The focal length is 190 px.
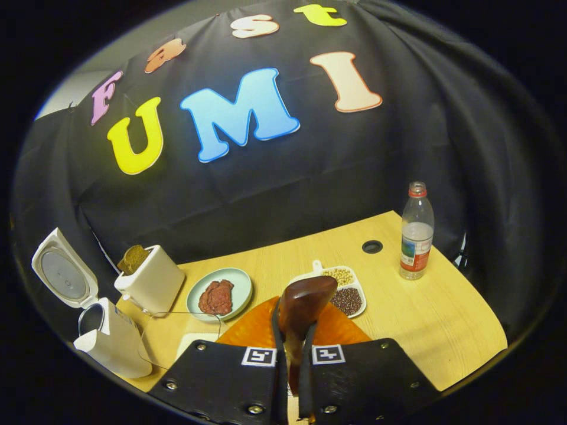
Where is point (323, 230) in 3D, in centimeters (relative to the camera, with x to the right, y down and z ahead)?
(13.9, 7.0, 63.7)

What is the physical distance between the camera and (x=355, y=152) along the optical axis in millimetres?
532

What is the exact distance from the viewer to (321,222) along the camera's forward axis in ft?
2.056

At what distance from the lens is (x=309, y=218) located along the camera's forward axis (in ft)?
2.043

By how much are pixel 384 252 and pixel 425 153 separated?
422 mm

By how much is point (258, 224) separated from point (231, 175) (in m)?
0.207

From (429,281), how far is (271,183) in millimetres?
524

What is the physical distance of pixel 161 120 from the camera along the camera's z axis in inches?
19.57

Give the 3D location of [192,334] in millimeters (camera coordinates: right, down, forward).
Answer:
(-223, 328, 324)

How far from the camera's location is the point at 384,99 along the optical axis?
45.0 cm

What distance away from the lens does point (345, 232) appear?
540 mm

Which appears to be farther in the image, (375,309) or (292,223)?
(292,223)

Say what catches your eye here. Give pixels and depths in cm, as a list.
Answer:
- wooden spoon [303,307]: 8.4 cm

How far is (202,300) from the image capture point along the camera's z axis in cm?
41.7

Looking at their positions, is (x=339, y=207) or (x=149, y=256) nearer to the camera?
(x=149, y=256)

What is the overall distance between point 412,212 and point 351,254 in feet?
0.755

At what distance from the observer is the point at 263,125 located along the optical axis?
20.30 inches

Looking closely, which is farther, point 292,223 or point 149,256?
point 292,223
